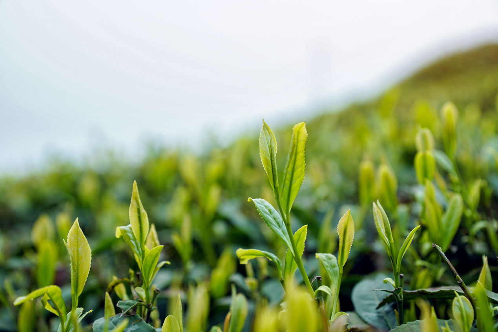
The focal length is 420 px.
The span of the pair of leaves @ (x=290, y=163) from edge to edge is 18mm.
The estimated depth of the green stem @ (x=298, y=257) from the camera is 182mm.
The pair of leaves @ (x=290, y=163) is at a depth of 183mm.
